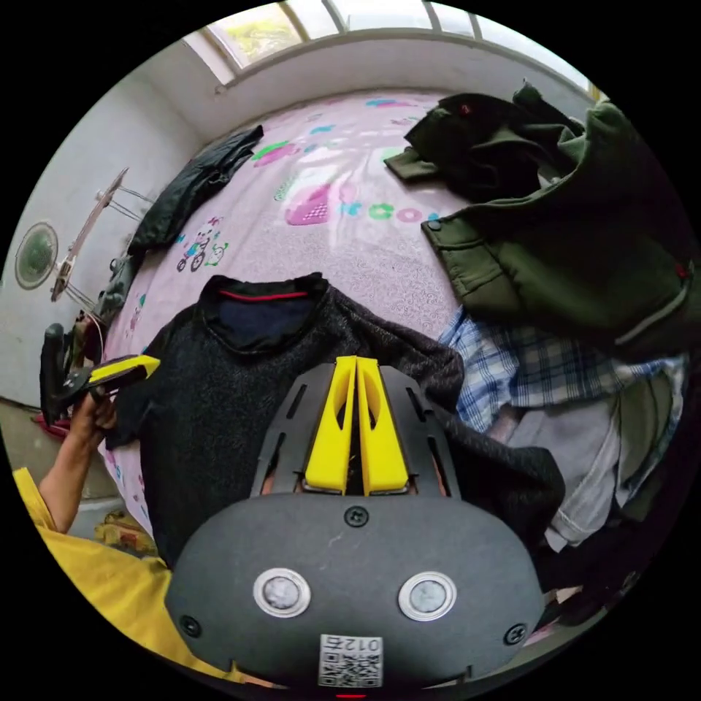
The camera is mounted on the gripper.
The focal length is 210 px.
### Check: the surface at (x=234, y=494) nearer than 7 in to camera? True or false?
False.

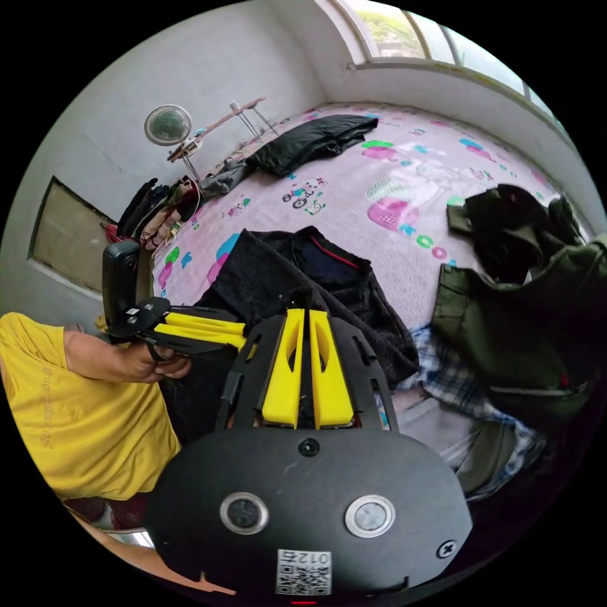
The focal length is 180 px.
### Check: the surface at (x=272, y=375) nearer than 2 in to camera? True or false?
False.

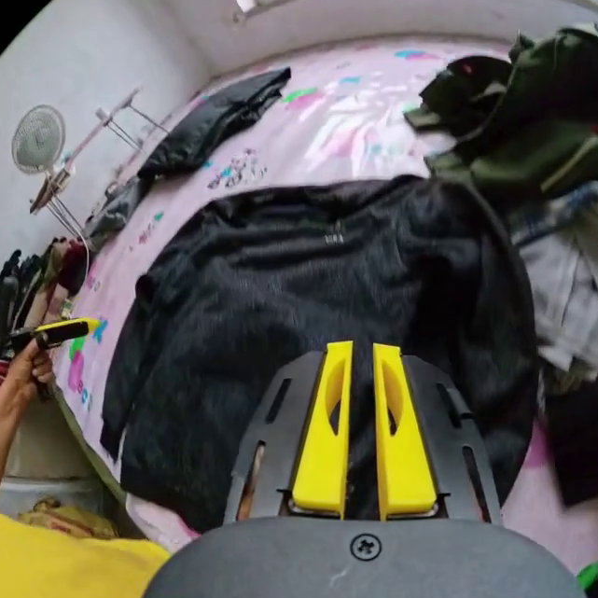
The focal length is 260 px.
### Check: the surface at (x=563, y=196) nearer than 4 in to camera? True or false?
False.

